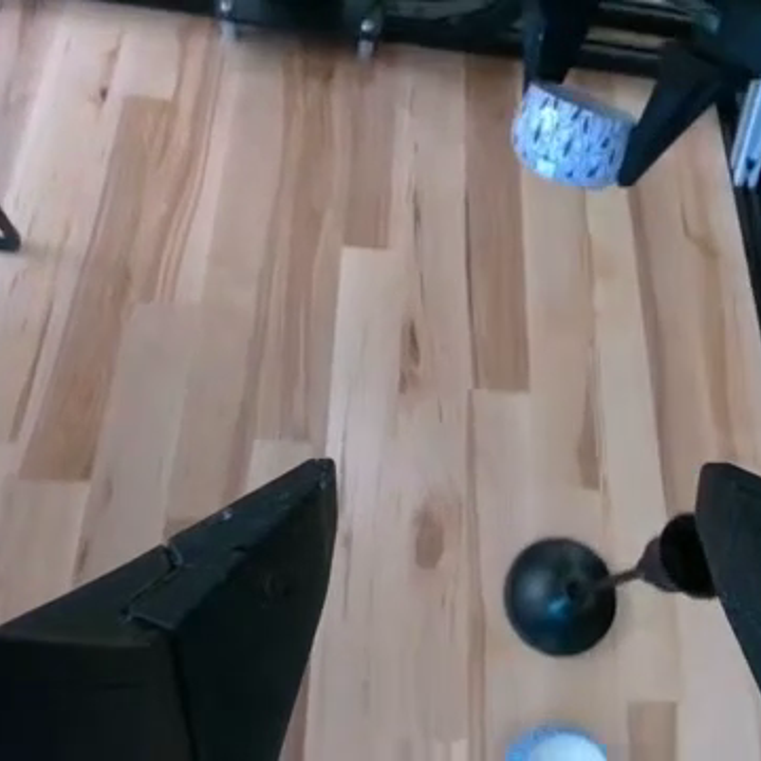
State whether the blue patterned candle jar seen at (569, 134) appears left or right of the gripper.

Right.

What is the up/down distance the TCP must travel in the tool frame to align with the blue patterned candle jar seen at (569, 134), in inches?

Up by 2.3 inches.

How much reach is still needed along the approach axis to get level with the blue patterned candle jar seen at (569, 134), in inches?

9.7 inches.

